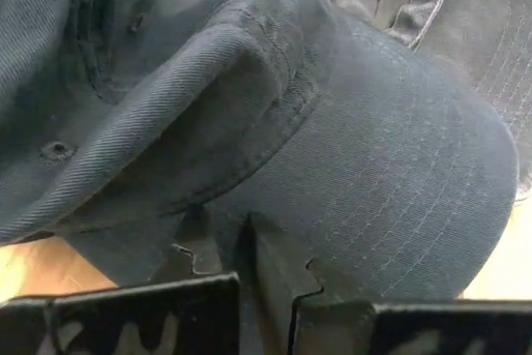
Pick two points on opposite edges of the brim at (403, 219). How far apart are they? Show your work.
Physical size ≈ 8.4 cm
Edge pixels: (292, 135), (475, 274)
Apparent size = sqrt((475 - 292)^2 + (274 - 135)^2) = 230 px
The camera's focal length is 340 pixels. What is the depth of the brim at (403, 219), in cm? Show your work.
Depth = focal length * physical size / apparent size = 340 * 8.4 / 230 = 12.4 cm
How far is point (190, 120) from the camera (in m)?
0.11
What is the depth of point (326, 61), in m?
0.13
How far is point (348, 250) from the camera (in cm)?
11.9
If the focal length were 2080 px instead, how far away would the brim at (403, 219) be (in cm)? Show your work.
Depth = focal length * physical size / apparent size = 2080 * 8.4 / 230 = 76.0 cm
